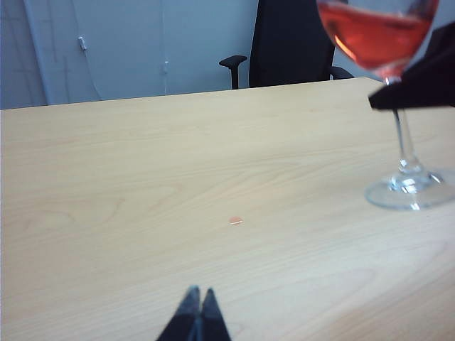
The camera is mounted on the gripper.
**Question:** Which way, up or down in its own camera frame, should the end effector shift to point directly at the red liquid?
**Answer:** up

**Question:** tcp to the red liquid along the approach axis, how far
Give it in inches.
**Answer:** 6.4 inches

